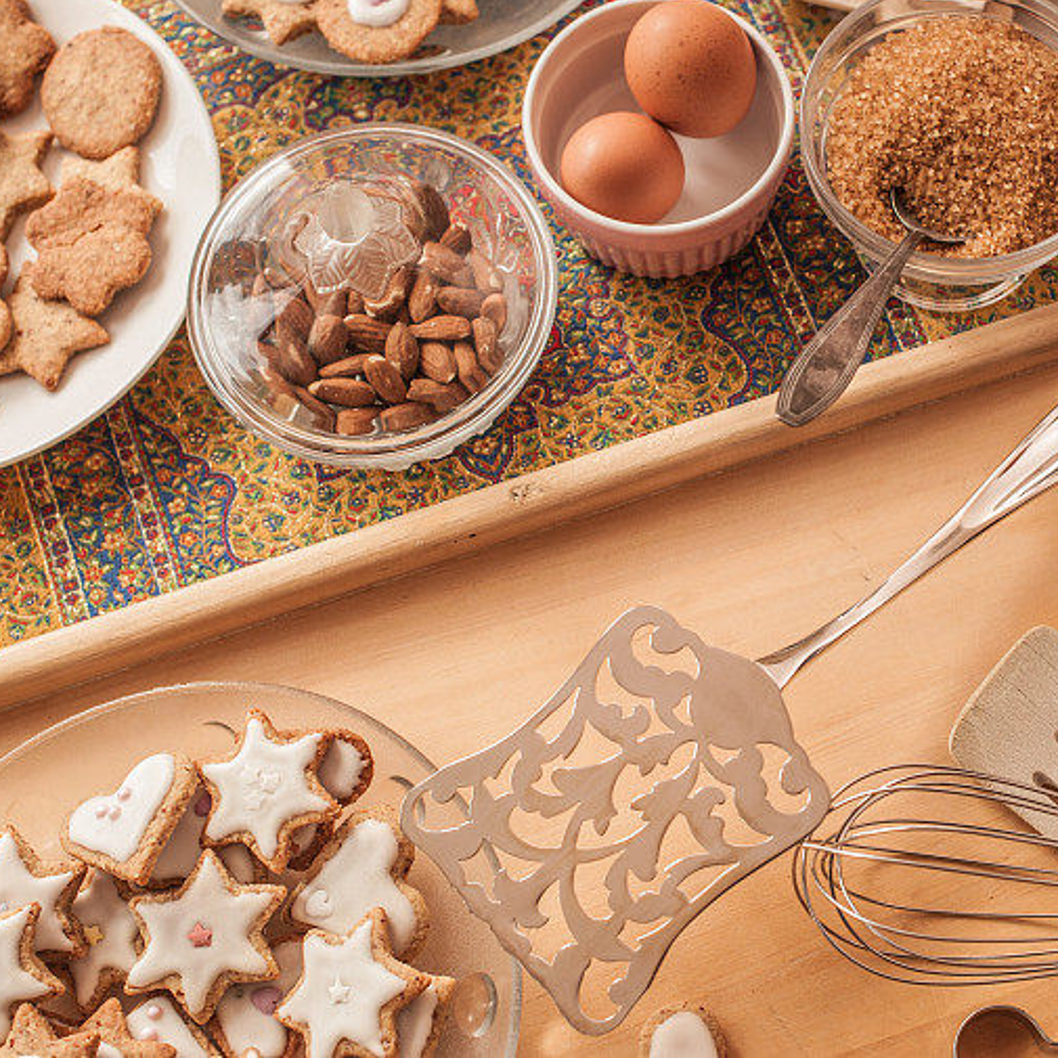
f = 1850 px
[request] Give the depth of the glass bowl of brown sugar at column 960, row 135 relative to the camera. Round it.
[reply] 63 centimetres
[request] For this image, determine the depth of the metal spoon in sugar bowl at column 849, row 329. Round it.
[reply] 63 centimetres
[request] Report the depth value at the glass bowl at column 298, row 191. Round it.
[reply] 66 centimetres
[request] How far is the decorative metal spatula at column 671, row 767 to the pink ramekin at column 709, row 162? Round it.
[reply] 22 centimetres
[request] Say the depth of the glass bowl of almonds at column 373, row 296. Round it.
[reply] 63 centimetres
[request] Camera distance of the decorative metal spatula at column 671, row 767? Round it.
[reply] 60 centimetres
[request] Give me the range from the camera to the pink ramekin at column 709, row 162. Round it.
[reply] 67 centimetres
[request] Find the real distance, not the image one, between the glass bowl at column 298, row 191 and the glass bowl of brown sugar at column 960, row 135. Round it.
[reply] 24 centimetres
